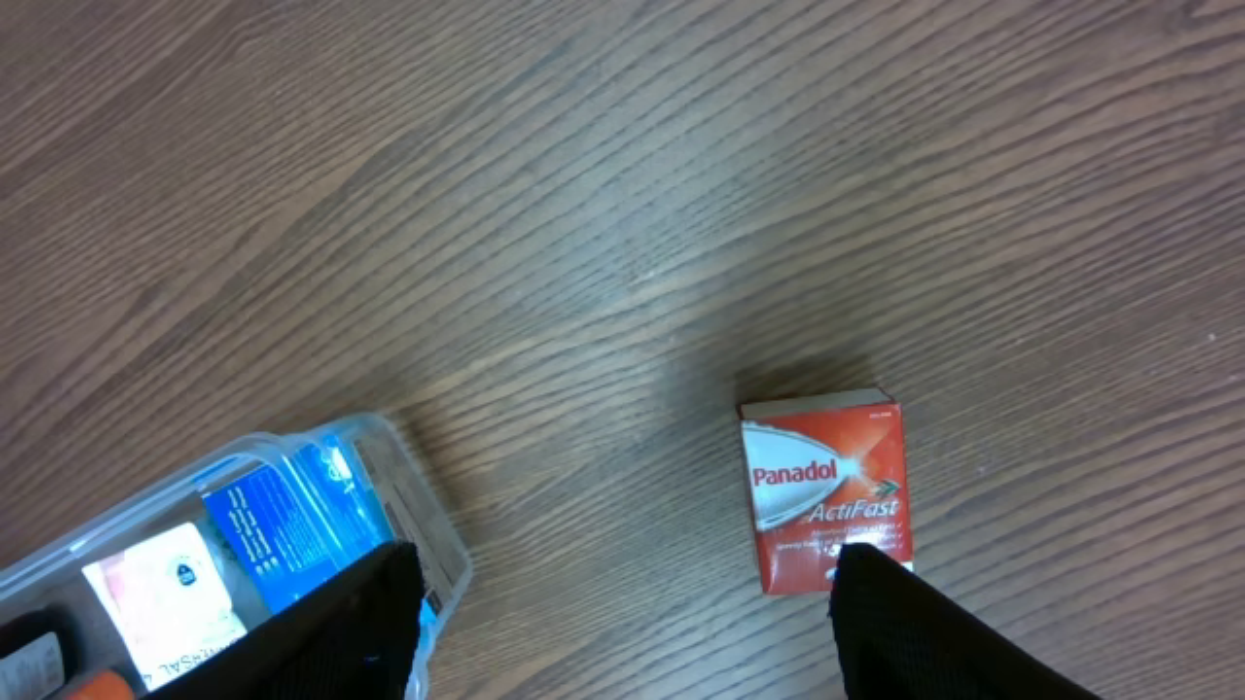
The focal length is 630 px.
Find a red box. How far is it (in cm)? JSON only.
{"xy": [823, 440], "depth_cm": 28.6}
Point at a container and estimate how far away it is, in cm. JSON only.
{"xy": [331, 483], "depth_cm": 26.9}
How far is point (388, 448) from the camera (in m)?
0.323
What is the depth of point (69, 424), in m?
0.369
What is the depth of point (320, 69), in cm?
32.1
